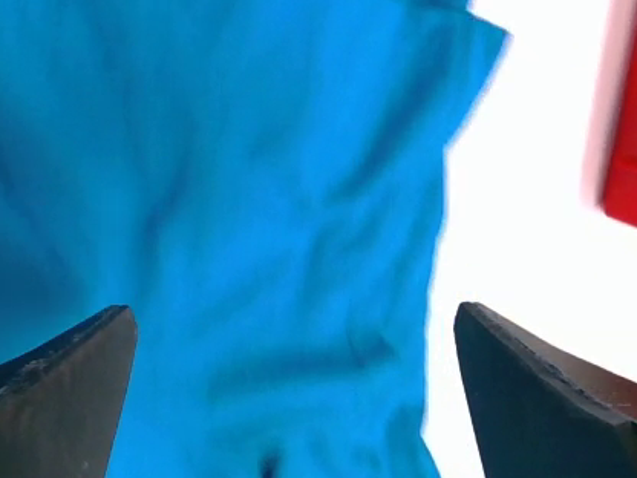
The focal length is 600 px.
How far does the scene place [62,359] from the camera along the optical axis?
0.343 feet

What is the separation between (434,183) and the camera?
0.264 m

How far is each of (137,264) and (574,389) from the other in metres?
0.128

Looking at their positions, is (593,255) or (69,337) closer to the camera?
(69,337)

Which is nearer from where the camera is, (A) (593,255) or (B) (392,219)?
(B) (392,219)

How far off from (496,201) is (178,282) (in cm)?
19.7

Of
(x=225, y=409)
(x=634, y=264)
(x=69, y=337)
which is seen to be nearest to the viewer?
(x=69, y=337)

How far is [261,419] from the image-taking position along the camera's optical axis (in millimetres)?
234

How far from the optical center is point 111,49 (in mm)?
154

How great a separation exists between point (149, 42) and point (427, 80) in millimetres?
118

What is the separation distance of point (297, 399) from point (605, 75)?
266 millimetres

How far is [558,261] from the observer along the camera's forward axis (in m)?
0.408

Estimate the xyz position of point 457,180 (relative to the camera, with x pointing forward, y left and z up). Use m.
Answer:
(0.289, -0.065, 0.029)

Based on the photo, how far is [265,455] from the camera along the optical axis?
9.65 inches

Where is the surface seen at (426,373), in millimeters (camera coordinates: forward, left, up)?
(313, -55, -69)

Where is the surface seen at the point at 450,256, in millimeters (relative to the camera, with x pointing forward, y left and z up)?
(310, -67, -9)

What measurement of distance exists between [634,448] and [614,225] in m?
0.430

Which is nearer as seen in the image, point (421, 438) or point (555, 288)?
point (421, 438)

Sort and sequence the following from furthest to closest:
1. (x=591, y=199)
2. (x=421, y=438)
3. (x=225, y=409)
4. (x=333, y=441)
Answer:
(x=591, y=199) > (x=421, y=438) > (x=333, y=441) > (x=225, y=409)

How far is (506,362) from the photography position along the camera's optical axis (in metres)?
0.117

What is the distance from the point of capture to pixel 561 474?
9.3 centimetres

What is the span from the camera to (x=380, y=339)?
273 millimetres

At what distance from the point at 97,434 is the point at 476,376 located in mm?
83
